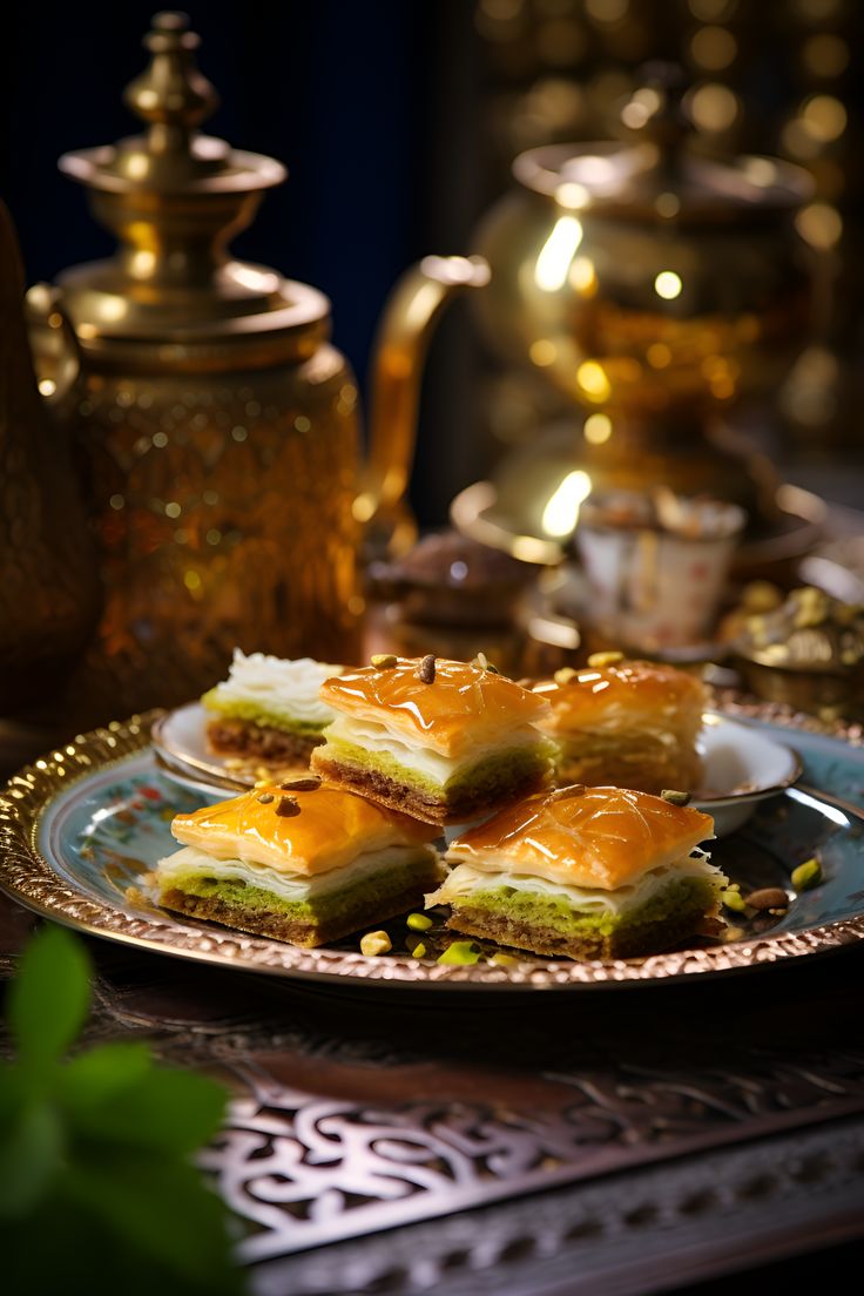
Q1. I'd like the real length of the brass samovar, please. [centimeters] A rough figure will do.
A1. around 18 cm

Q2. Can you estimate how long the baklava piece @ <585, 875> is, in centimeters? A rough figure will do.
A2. around 7 cm

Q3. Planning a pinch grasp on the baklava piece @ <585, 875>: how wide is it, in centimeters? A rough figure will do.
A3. around 4 cm

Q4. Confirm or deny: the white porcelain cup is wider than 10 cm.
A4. no

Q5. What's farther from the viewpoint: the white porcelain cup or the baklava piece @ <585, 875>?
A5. the white porcelain cup

